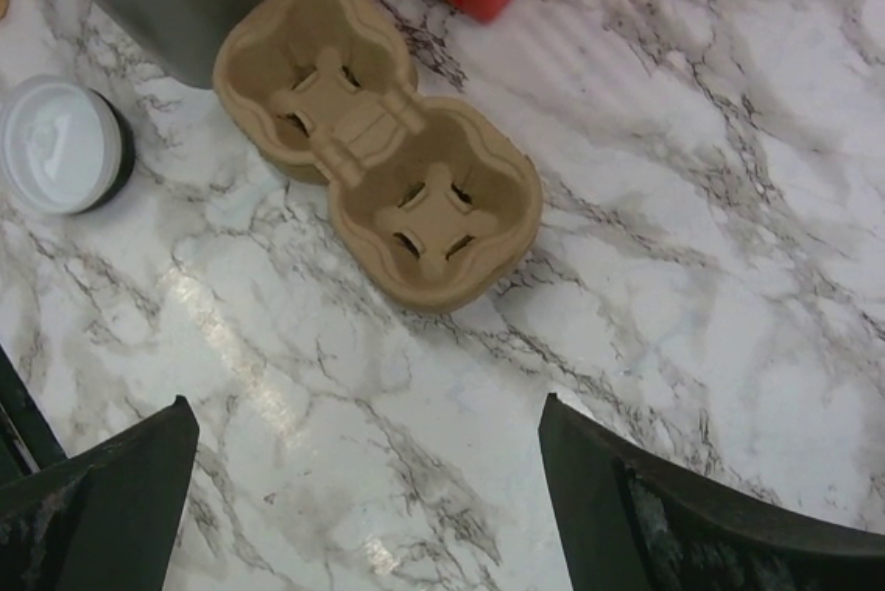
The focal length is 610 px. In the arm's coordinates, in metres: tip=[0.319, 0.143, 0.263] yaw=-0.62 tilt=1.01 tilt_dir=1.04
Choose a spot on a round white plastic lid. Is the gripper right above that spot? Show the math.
Round white plastic lid: at (59, 130)
Where the gripper would land: (441, 419)
Error right in the image ≈ -0.261 m
Error up in the image ≈ 0.206 m
Image right, in the arm's axes = (cos(yaw), sin(yaw)) = (cos(-0.62), sin(-0.62)) = (0.814, -0.581)
Image up, in the arm's axes = (-sin(yaw), cos(yaw)) = (0.581, 0.814)
Move = error right × image right + error up × image up = -0.261 × (0.814, -0.581) + 0.206 × (0.581, 0.814) = (-0.093, 0.319) m
Goal = tip + move = (0.319, 0.143) + (-0.093, 0.319) = (0.226, 0.462) m
Distance to move = √((-0.093)² + 0.319²) = 0.332 m
Lined up (within 0.02 m)? 0.332 ≥ 0.02, so no
